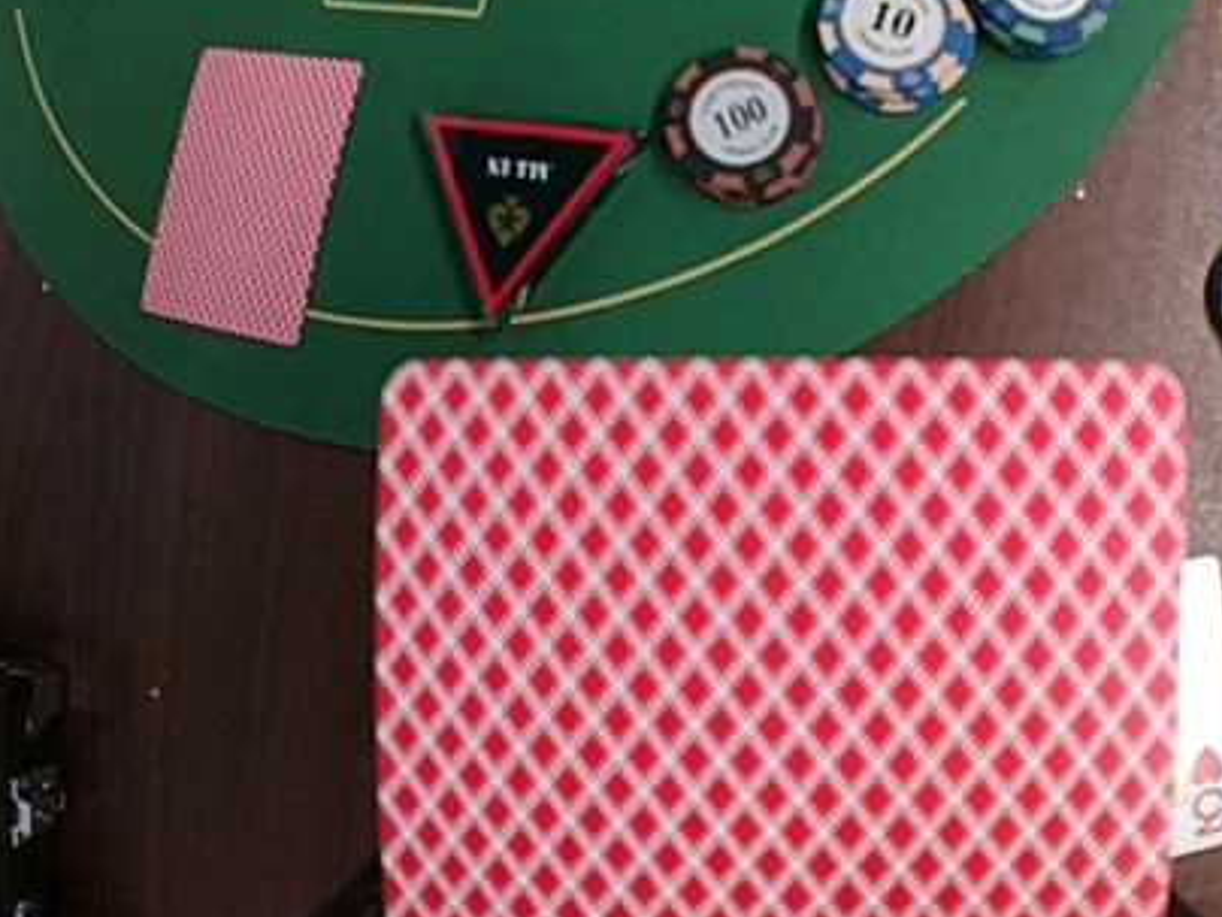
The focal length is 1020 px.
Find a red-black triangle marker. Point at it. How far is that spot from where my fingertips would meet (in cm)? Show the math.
Where the fingertips would meet: pixel (757, 906), depth ≈ 9.3 cm
Red-black triangle marker: pixel (527, 183), depth ≈ 26.7 cm
Forward = object depth − fingertip depth = 26.7 − 9.3 = 17.4 cm
Right of the fingertips ≈ -6.0 cm
Down from the fingertips ≈ -10.6 cm
Straight-line distance = √(forward² + right² + down²) = √(17.4² + (-6.0)² + (-10.6)²) = 21.2 cm
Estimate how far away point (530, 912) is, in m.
0.071
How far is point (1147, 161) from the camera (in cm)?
26.5
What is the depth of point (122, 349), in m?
0.289
